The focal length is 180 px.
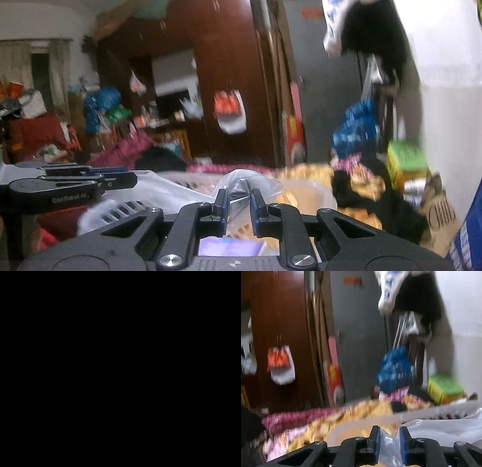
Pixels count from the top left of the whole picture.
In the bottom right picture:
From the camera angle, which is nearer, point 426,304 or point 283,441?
point 283,441

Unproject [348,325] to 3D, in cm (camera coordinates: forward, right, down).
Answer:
(254.3, -19.7, -62.4)

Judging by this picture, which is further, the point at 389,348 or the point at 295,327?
the point at 389,348

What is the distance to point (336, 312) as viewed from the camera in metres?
2.477

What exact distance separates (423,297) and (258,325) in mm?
1980

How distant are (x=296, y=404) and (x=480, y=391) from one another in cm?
211.2

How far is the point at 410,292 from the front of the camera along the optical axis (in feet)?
3.729

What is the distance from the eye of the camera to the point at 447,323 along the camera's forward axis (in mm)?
1166

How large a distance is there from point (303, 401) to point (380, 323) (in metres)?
1.542

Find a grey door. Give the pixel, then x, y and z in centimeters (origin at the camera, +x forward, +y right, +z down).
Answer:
(355, 333), at (258.4, -9.1, -51.1)

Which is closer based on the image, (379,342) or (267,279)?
(267,279)

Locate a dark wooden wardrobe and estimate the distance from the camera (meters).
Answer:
(275, 325), 2.097 meters

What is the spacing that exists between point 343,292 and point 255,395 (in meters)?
1.855

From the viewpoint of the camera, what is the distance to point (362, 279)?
2.462 meters

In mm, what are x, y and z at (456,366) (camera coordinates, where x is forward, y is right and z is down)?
(1129, 646, -26)

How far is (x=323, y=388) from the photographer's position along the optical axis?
96.94 inches

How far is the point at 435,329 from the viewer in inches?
52.43

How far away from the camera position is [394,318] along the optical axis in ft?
8.018

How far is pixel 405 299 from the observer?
1131 millimetres
